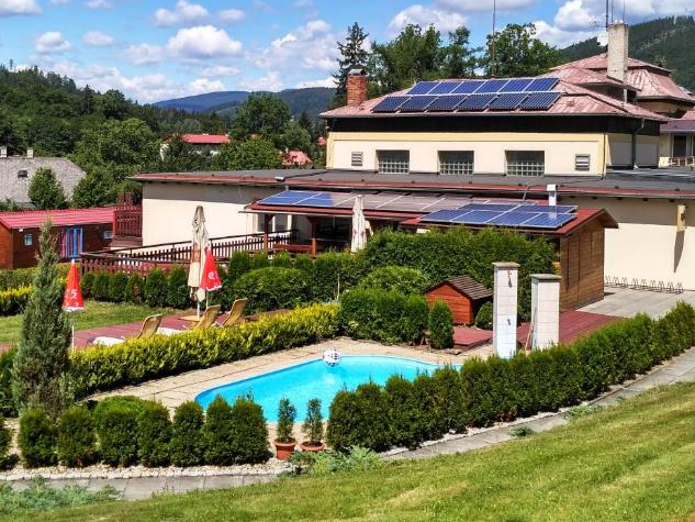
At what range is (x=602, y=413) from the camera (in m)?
13.1

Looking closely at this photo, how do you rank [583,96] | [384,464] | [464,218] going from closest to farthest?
[384,464], [464,218], [583,96]

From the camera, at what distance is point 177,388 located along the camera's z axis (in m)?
16.4

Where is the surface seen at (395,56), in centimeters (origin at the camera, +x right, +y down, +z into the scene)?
(391, -1655, 6669)

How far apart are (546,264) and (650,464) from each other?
1291 centimetres

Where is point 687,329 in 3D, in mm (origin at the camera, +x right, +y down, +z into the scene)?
(7636, 1504, 19206)

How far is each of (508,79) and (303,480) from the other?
27.9 meters

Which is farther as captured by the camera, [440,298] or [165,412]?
[440,298]

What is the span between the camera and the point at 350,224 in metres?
31.3

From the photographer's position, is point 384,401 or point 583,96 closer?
point 384,401

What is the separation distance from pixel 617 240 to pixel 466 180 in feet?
20.8

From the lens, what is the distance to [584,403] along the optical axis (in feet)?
50.0

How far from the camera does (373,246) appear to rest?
23581 millimetres

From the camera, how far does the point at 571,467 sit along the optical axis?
9.24m

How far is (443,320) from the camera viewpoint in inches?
758

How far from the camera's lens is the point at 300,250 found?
3048cm

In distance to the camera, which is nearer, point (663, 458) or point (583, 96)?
point (663, 458)

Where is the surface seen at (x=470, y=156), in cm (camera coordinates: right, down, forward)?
(508, -433, 3449)

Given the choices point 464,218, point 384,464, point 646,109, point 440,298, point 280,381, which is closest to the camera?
point 384,464

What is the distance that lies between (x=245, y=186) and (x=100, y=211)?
8249mm

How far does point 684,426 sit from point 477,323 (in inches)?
437

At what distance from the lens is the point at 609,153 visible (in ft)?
104

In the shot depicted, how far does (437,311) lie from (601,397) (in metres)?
4.69
